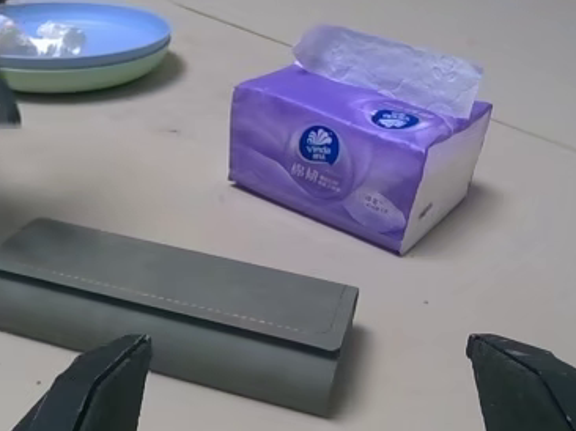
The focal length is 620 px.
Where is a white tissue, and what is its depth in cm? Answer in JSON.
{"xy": [432, 81], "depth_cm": 32.7}
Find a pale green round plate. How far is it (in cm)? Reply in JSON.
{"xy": [92, 77], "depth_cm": 47.5}
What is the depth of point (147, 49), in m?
0.49
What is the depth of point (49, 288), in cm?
25.6
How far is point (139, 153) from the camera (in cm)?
41.4
